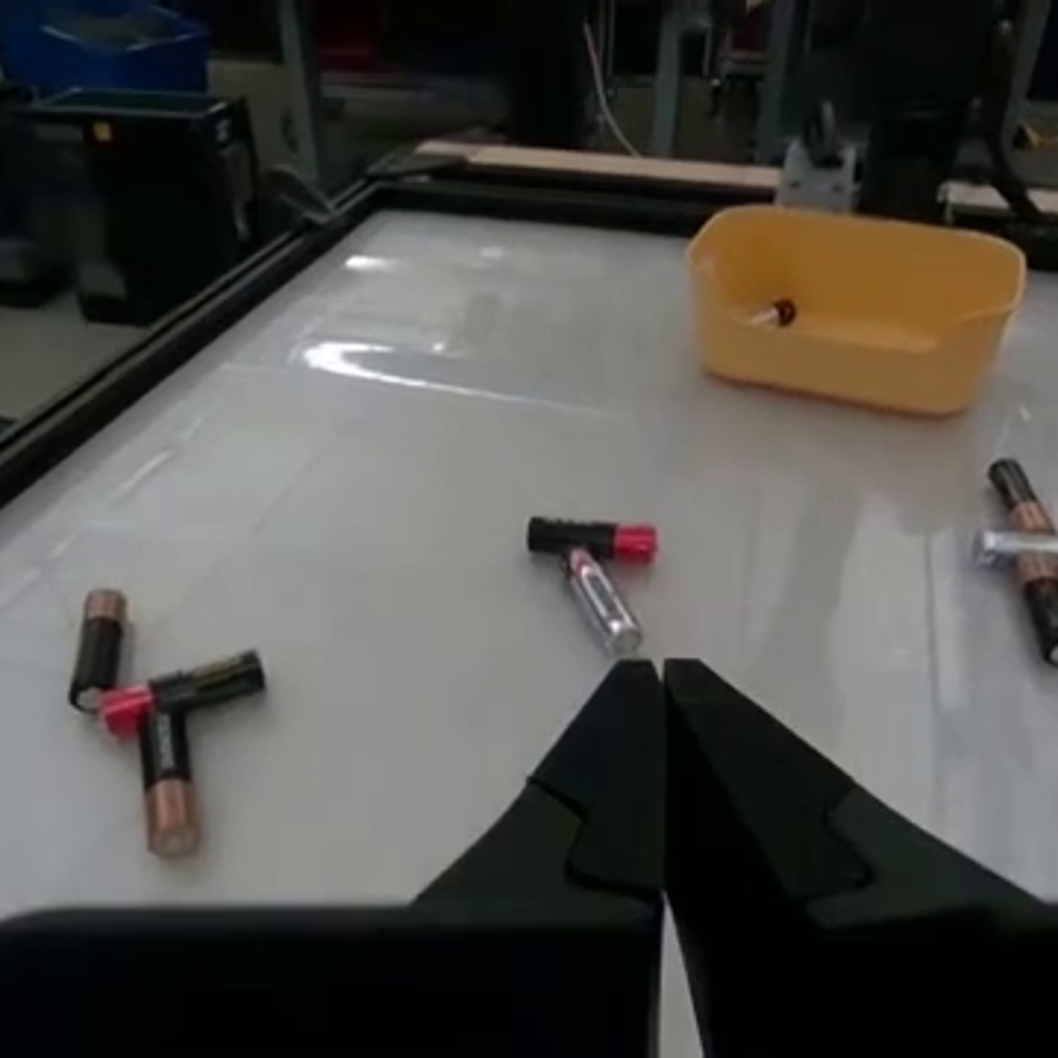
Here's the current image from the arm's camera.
Prompt: Would you say the yellow tray @ column 900, row 292 is wider than 31cm?
Response: no

Prompt: Does the copper-ended battery @ column 1038, row 571 or the yellow tray @ column 900, row 292 sit farther from the camera?
Response: the yellow tray

Prompt: Checking: how far is the yellow tray @ column 900, row 292 from the copper-ended battery @ column 1038, row 571?
Response: about 21.0cm

